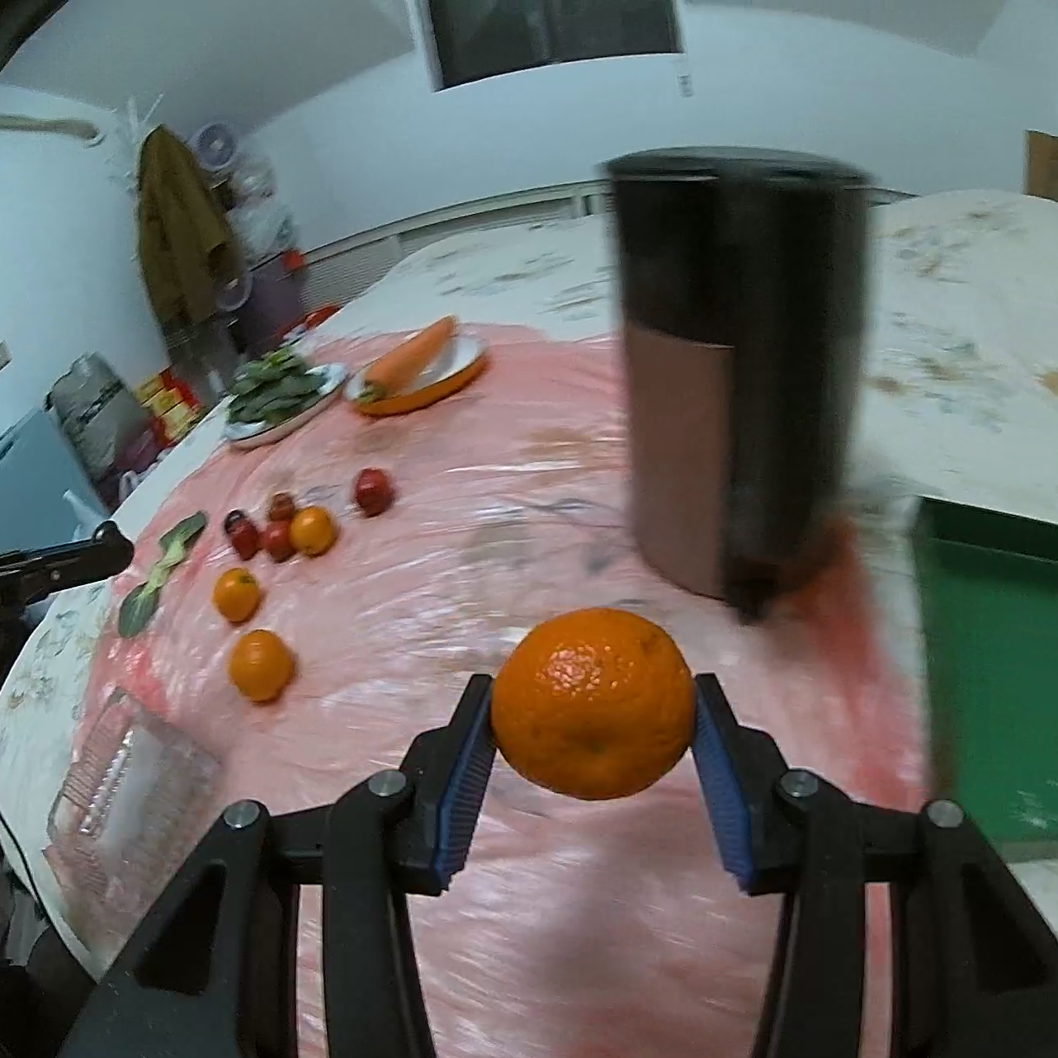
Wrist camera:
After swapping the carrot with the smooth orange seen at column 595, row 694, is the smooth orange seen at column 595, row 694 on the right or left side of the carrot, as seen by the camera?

left

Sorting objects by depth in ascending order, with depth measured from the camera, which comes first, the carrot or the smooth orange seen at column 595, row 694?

the smooth orange

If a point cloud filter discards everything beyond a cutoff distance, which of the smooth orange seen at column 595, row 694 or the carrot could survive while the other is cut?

the smooth orange

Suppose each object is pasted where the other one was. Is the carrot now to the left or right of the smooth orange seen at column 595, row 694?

right

